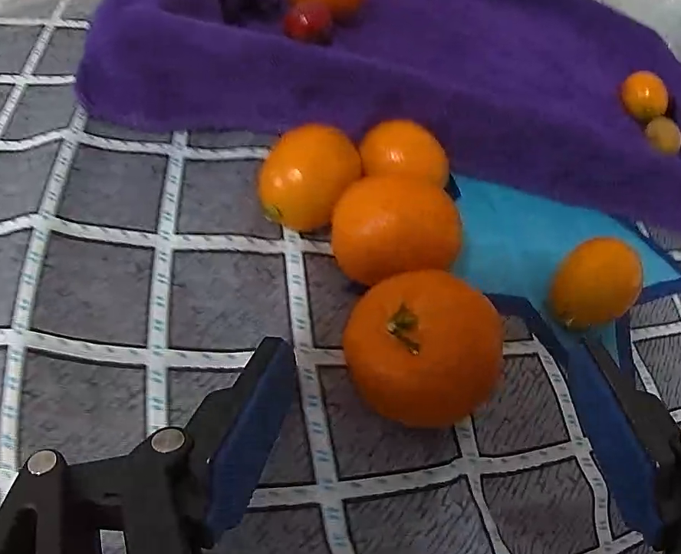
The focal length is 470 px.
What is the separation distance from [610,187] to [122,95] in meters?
0.207

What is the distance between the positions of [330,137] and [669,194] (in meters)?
0.162

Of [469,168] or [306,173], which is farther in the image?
[469,168]

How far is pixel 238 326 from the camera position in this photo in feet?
0.438

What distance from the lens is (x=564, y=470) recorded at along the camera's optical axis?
0.123 m

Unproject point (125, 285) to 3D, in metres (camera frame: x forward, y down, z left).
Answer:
(0.131, 0.004, 0.065)

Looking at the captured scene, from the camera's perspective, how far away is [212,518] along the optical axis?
68 millimetres

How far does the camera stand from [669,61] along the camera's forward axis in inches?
10.56

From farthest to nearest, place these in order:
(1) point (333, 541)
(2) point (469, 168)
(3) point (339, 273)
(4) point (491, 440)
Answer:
(2) point (469, 168) → (3) point (339, 273) → (4) point (491, 440) → (1) point (333, 541)

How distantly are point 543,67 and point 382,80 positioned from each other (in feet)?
0.512

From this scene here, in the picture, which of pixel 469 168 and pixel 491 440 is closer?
pixel 491 440

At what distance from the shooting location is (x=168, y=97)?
0.156 metres

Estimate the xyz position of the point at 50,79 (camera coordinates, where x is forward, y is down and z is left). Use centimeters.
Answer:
(16.6, -7.9, 13.2)

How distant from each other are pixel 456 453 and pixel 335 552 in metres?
0.044

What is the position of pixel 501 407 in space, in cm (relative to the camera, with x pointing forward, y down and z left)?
(13.4, 4.0, -4.7)

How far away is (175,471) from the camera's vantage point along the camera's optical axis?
2.84 inches

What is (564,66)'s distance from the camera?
0.854ft

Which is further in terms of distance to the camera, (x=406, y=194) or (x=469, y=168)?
(x=469, y=168)

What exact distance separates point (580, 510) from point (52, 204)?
0.629ft

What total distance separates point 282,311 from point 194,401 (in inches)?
1.49

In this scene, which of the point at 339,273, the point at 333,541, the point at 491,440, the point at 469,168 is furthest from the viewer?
the point at 469,168

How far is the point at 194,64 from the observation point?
0.149 m

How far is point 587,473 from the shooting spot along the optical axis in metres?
0.123
